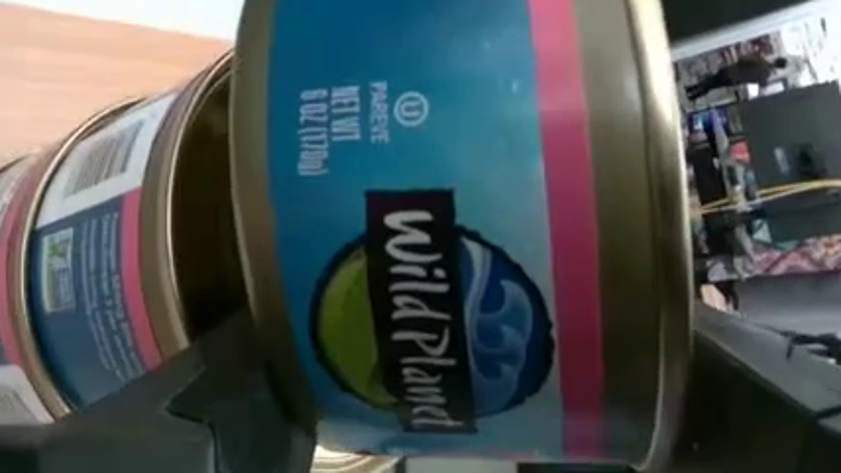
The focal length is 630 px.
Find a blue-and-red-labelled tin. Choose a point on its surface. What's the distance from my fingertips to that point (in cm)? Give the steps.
Where the fingertips would meet: at (476, 291), depth ≈ 10.9 cm
Blue-and-red-labelled tin: at (462, 191), depth ≈ 6.5 cm
Ahead = object depth - fingertip depth = 6.5 - 10.9 = -4.4 cm
Right of the fingertips ≈ -0.6 cm
Down from the fingertips ≈ -1.8 cm
Straight-line distance = √(ahead² + right² + down²) = √((-4.4)² + (-0.6)² + (-1.8)²) = 4.8 cm
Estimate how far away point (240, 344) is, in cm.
7.4
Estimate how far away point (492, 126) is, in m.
0.06
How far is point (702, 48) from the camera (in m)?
5.21
